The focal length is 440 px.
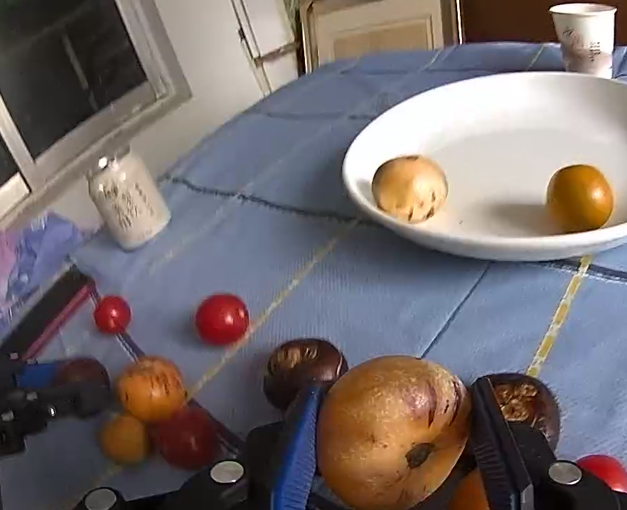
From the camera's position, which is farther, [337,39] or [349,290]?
[337,39]

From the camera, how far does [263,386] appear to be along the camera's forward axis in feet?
0.725

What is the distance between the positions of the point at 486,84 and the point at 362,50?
1.196m

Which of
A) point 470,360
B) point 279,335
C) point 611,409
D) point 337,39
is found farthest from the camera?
point 337,39

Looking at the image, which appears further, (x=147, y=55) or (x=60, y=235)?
(x=147, y=55)

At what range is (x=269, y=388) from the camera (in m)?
0.198

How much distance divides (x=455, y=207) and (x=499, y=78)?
0.569ft

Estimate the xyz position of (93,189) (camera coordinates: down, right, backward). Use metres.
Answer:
(-0.064, -0.217, -0.386)

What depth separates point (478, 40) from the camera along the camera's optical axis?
118.4cm

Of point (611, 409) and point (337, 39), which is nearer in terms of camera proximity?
point (611, 409)

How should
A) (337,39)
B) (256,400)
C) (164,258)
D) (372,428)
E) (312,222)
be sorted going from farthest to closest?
1. (337,39)
2. (164,258)
3. (312,222)
4. (256,400)
5. (372,428)

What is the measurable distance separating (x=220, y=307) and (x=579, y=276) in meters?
0.197

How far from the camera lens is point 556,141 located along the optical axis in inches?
11.50

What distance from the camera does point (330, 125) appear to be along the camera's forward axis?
1.595 feet

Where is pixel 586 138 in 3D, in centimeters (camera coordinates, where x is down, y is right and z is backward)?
(-9.5, 20.6, -28.2)

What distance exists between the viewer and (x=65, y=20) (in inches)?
44.60

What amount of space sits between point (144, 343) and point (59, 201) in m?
1.134

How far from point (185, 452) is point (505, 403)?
141 mm

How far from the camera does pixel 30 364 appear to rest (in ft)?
0.827

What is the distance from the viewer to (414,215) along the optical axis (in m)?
0.251

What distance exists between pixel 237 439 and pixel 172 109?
1.398 m

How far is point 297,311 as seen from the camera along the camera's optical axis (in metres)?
0.256

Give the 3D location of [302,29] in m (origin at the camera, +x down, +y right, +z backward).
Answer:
(-0.872, -0.076, -1.548)
